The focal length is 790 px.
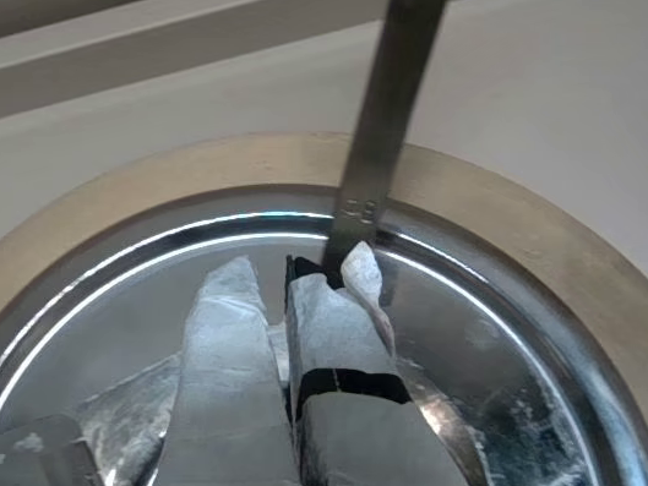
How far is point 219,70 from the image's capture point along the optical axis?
32.3 cm

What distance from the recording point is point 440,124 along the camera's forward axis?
1.021 ft

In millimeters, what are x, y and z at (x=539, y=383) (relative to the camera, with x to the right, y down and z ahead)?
(69, 46, 266)

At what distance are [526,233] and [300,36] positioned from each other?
0.119 metres

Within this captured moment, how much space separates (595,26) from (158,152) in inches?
6.90

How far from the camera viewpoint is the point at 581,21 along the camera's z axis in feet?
1.084

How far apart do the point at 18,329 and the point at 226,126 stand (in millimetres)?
112

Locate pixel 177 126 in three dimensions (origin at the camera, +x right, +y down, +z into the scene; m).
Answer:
(-0.059, -0.046, 0.312)

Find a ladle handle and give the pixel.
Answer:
(401,72)

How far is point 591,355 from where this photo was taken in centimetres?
26.7

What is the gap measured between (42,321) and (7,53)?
108 millimetres

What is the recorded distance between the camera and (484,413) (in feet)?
0.859

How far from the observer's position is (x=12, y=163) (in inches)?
12.04

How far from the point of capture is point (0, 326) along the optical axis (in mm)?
263

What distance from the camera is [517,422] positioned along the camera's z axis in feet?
0.856
